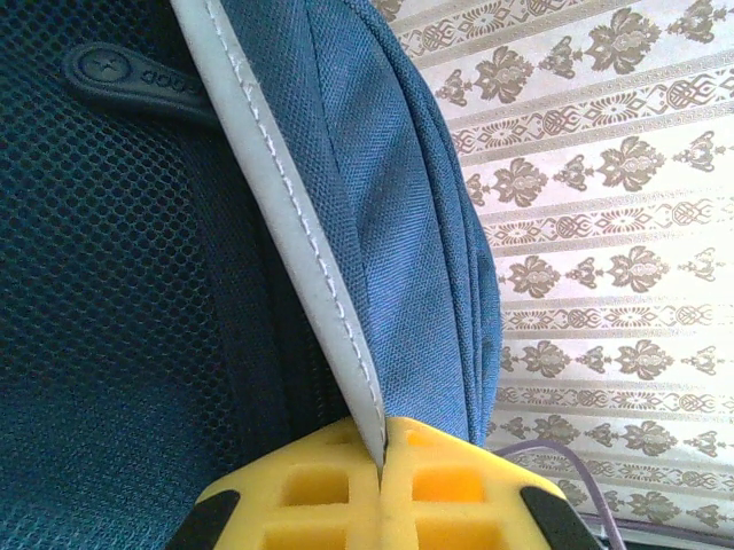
At which pixel can you see the thin grey-white strip, and how far away, in centimetres? -> (301, 236), 7.9 centimeters
How far off is the student bag at (423, 262) from whoever took this picture in centimetres? Tell me briefly. -> About 12.7 centimeters from the camera.
Can you tell how far the spot at (638, 251) is from the camera in centimetres? Tell me briefly. -> Roughly 58.5 centimeters from the viewpoint.
Depth reading at the spot at (692, 205) in centimetres? Tell me briefly. -> I'd estimate 54.0 centimeters.
